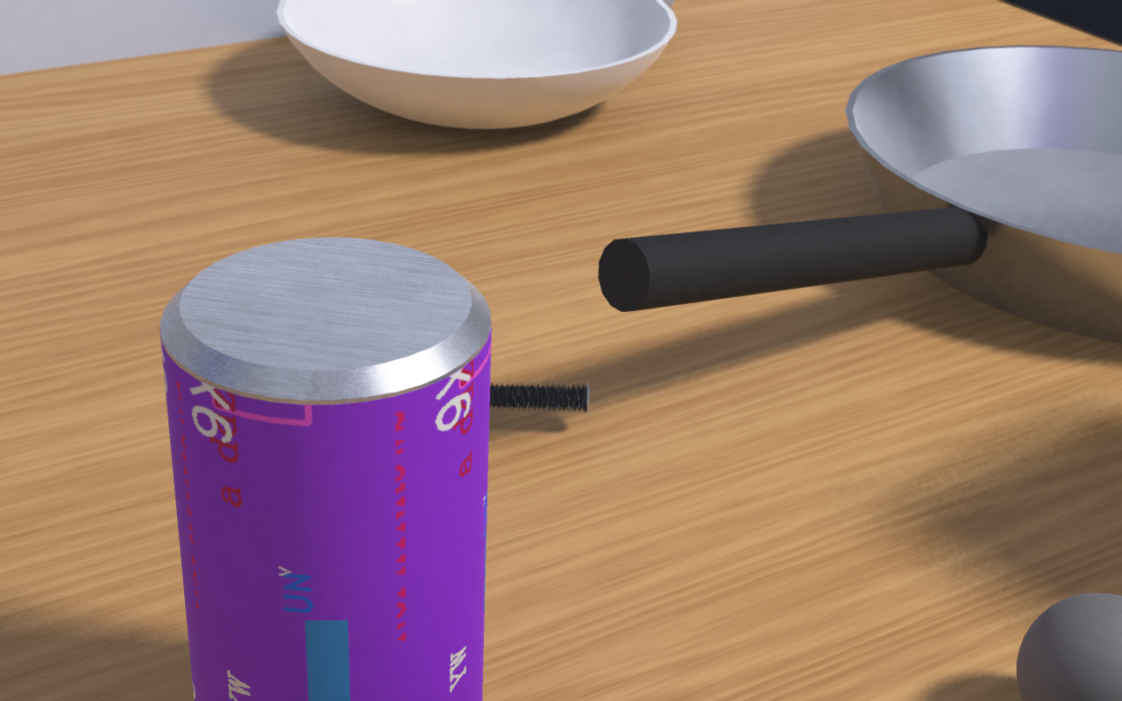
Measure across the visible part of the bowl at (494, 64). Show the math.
Actual span ≈ 15.4 cm
Edge pixels: (310, 64), (650, 64)
Span in pixels = 650 - 310 = 340 px
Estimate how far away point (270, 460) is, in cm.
29.5
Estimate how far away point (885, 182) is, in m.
0.606
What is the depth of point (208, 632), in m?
0.327
